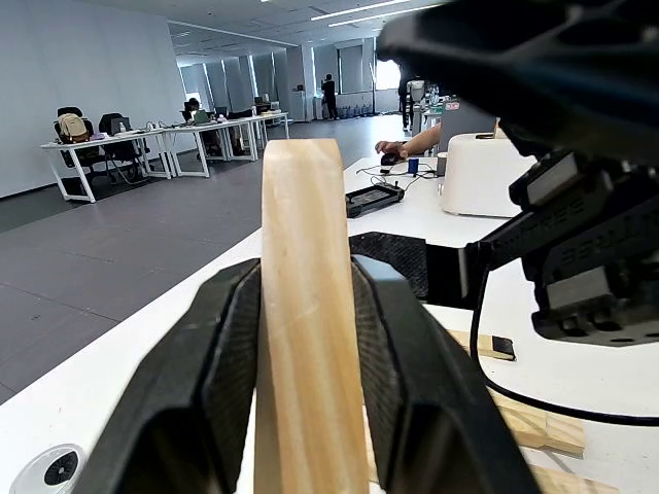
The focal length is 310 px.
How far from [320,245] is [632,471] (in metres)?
0.336

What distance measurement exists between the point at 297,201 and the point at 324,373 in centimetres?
5.2

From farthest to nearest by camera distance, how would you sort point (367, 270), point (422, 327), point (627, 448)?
point (627, 448)
point (367, 270)
point (422, 327)

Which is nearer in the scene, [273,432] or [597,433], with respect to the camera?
[273,432]

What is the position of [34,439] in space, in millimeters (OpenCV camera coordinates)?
(-302, 191, 320)

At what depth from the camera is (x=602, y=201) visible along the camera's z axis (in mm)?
131

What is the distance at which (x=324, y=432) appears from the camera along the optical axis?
8.1cm

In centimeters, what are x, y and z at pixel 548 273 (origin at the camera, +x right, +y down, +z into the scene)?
(10.7, 0.7, 14.9)

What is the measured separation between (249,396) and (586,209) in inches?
6.16

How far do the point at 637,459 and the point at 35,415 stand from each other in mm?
591

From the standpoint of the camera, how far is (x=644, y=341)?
0.409 ft

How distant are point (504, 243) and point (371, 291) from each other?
5.41 inches

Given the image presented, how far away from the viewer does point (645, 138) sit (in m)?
0.064

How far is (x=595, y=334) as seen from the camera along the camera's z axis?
5.13 inches

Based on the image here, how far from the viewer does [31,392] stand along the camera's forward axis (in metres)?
0.377

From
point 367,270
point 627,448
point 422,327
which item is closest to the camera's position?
point 422,327

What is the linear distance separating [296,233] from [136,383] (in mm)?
55

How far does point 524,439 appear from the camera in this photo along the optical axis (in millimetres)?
276

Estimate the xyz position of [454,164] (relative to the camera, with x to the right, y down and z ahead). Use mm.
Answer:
(321, -230, 768)

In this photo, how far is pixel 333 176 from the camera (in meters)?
0.102

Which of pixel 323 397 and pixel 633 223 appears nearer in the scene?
pixel 323 397

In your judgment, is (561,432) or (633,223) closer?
(633,223)

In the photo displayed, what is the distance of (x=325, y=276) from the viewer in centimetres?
9.0
